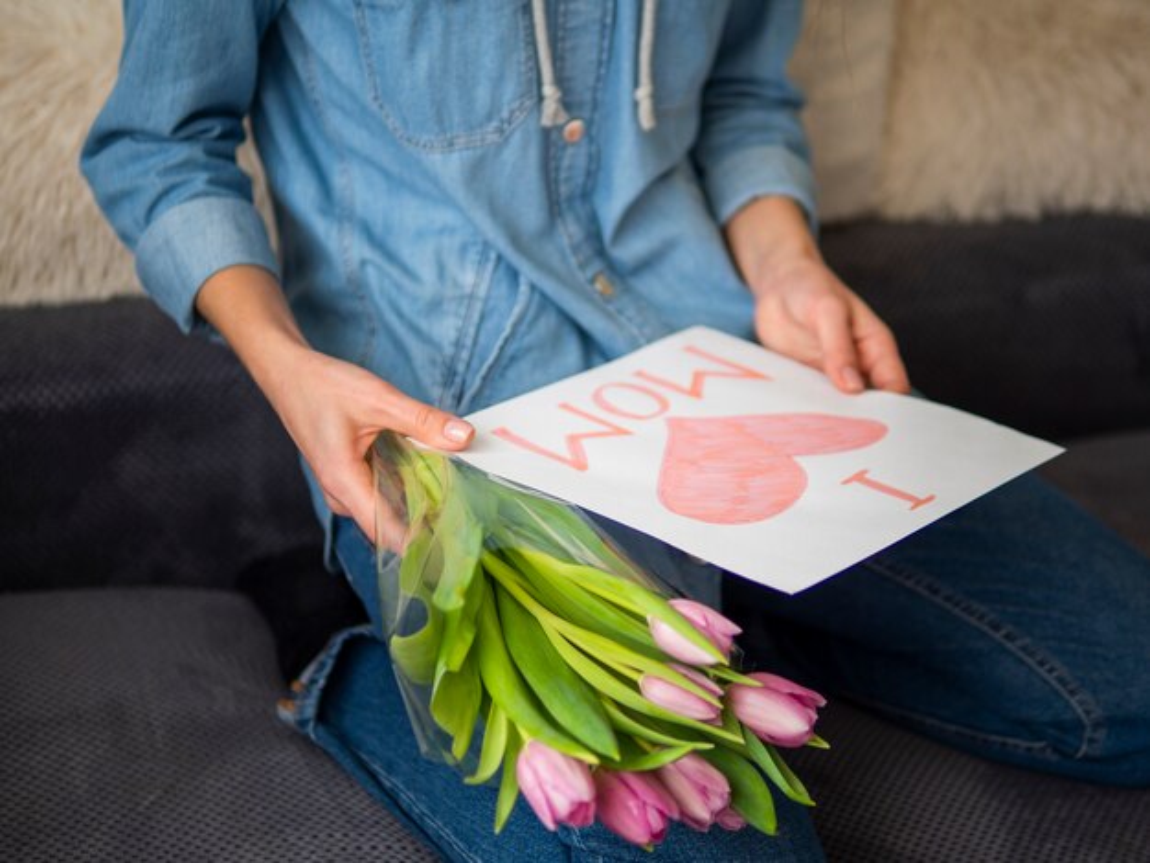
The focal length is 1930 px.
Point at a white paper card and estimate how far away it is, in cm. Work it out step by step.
Pixel: (748, 454)
Edge pixels: (473, 421), (1057, 454)
Apparent size = √((1057 − 473)² + (454 − 421)²) = 585 px
Real size ≈ 33.1 cm
Distance from the camera = focal length × real size / apparent size = 1930 × 33.1 / 585 = 109.2 cm
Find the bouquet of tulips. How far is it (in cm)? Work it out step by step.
Pixel: (568, 661)
Edge pixels: (377, 511), (774, 819)
Apparent size = √((774 − 377)² + (819 − 511)²) = 502 px
Real size ≈ 24.4 cm
Distance from the camera = focal length × real size / apparent size = 1930 × 24.4 / 502 = 93.8 cm
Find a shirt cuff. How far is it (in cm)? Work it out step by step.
Pixel: (199, 252)
Edge pixels: (144, 287), (258, 212)
Apparent size = √((258 − 144)² + (287 − 212)²) = 136 px
Real size ≈ 8.3 cm
Distance from the camera = focal length × real size / apparent size = 1930 × 8.3 / 136 = 117.8 cm
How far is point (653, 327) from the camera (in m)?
1.281
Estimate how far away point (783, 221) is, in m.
1.357
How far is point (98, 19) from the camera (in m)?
1.360
